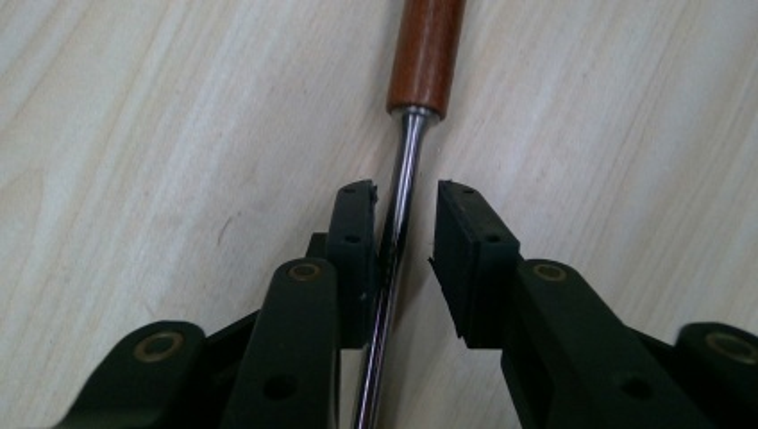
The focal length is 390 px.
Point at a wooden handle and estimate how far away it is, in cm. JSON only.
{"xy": [433, 16], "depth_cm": 9.6}
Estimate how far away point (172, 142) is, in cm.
11.9
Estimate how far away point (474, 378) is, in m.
0.118
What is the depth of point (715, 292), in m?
0.123
